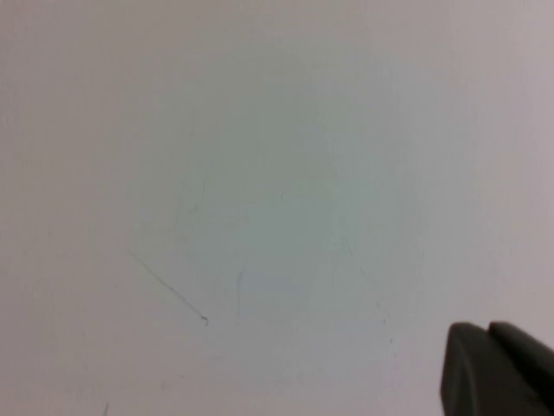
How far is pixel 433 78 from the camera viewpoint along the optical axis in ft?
1.410

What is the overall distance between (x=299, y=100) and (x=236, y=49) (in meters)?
0.065

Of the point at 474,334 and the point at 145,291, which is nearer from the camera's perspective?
the point at 474,334

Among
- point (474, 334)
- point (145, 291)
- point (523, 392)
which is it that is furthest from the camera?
point (145, 291)

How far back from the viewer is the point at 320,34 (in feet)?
1.406

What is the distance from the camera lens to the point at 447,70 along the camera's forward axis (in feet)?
1.410

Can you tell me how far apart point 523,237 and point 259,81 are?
0.250 m

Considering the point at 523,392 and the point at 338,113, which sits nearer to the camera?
the point at 523,392

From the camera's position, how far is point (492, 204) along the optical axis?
1.411ft

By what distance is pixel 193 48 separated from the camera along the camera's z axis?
0.427m

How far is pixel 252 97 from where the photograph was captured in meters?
0.428

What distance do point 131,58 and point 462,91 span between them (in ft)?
0.888

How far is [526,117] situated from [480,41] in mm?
73

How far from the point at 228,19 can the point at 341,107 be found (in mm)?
117

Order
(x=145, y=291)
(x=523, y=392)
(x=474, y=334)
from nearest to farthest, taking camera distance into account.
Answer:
1. (x=523, y=392)
2. (x=474, y=334)
3. (x=145, y=291)

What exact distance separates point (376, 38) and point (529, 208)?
187mm

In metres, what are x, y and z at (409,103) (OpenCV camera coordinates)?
(0.113, -0.092, 0.429)

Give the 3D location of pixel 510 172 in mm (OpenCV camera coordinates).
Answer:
(195, -35, 430)

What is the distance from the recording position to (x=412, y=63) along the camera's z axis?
1.409ft

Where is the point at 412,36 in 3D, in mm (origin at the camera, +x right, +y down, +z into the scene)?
(116, -146, 430)

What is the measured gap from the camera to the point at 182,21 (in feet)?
1.402

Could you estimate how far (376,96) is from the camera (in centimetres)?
42.9
